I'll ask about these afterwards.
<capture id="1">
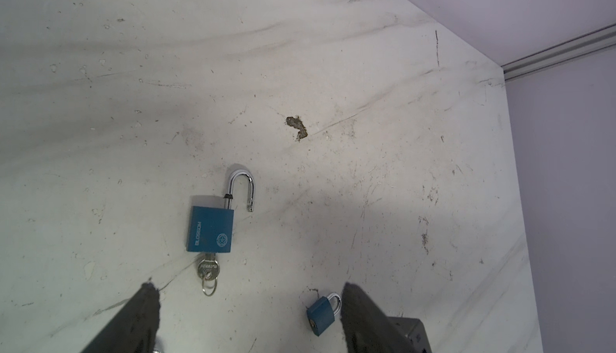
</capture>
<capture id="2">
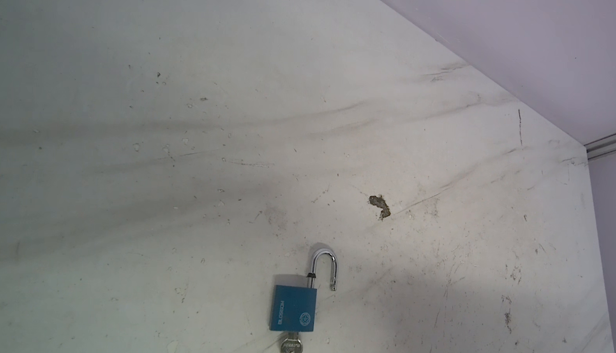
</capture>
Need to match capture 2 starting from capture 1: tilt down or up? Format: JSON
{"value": "up"}

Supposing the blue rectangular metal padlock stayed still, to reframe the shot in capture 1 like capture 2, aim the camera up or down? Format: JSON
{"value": "up"}

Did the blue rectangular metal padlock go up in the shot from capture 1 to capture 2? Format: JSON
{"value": "no"}

